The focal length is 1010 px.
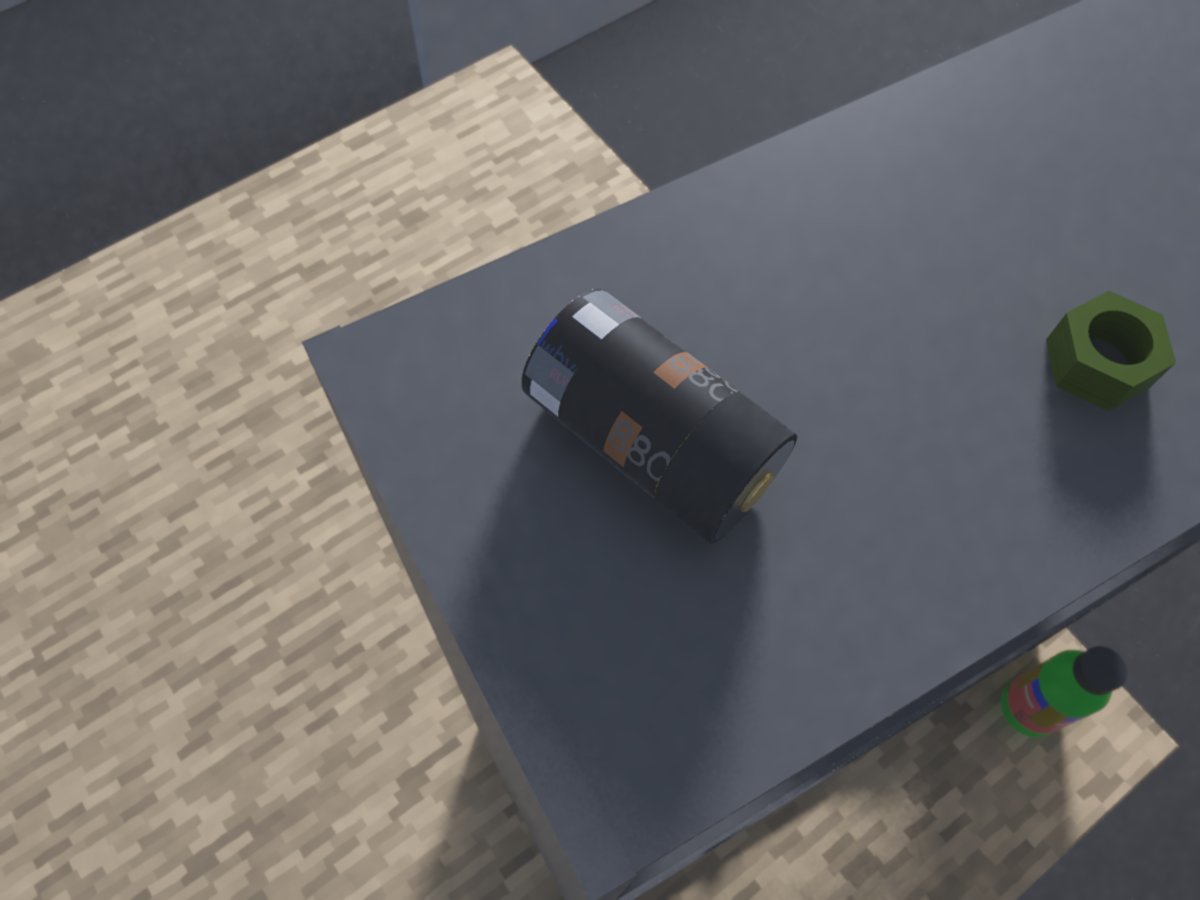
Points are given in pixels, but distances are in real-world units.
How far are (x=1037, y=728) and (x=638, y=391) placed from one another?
63.9cm

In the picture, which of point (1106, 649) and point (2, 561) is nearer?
point (1106, 649)

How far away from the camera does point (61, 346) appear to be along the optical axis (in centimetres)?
90.2

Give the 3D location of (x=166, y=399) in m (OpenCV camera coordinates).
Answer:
(-0.376, -0.044, 0.881)

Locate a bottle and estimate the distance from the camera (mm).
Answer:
(1062, 690), 691 mm

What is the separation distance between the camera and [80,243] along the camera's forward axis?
187.6cm

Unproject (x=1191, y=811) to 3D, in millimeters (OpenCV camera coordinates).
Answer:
(859, 525, 1473)

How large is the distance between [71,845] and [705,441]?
69.5 centimetres

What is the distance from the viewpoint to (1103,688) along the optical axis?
0.664 metres

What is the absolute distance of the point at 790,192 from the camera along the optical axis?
301 mm

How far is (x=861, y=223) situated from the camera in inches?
11.68

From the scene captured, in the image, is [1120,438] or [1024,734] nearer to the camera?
[1120,438]

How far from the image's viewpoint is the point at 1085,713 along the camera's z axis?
69.2cm

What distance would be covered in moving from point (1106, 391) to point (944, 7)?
7.334 feet

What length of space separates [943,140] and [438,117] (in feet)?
2.637

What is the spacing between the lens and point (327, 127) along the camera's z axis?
2.011 m

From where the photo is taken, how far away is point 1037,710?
2.380ft

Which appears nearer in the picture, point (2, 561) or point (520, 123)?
point (2, 561)

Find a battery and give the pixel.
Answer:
(656,413)
